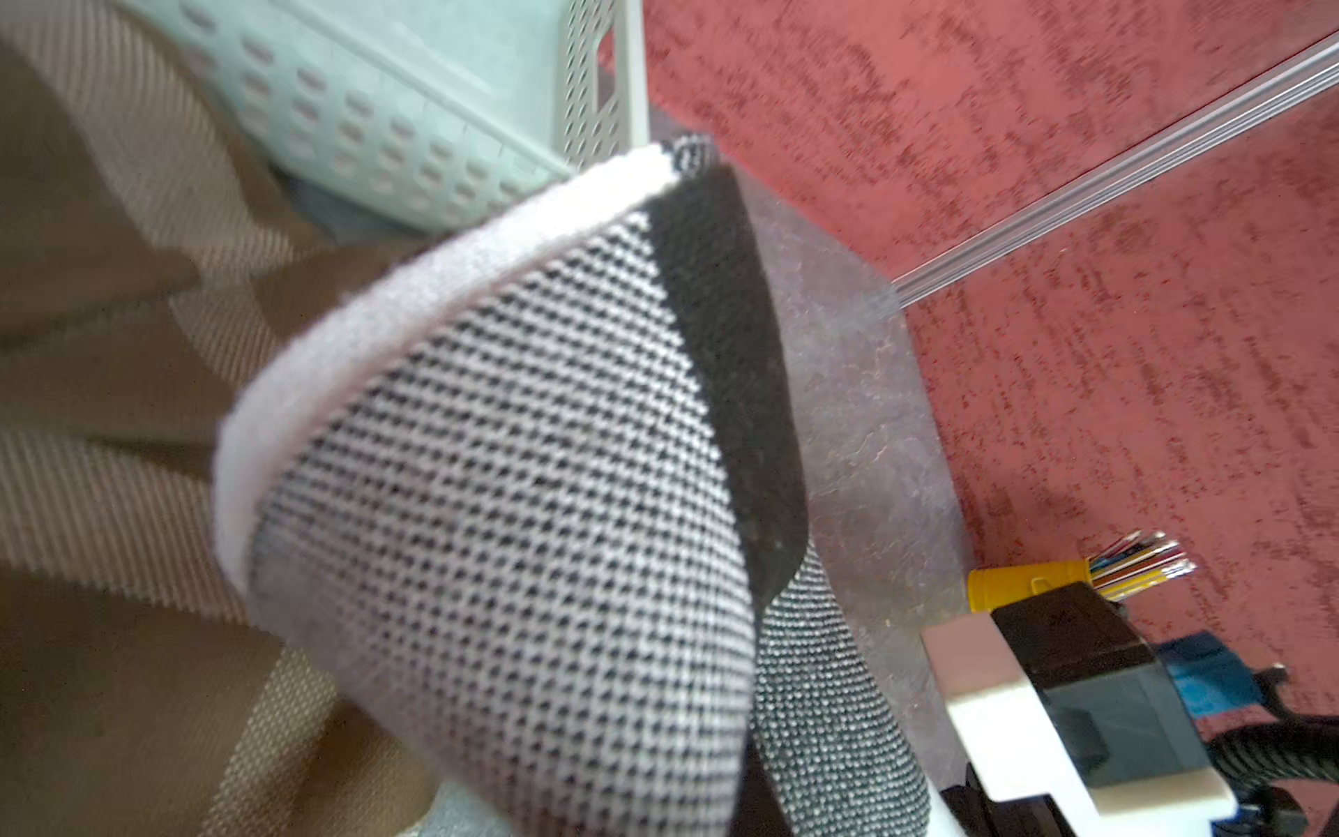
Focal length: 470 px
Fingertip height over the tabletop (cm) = 13.2
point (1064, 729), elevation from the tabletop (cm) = 17.7
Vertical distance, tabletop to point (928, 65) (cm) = 17.1
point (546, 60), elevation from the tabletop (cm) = 0.0
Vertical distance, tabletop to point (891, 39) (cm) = 15.9
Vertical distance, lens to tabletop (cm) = 21.4
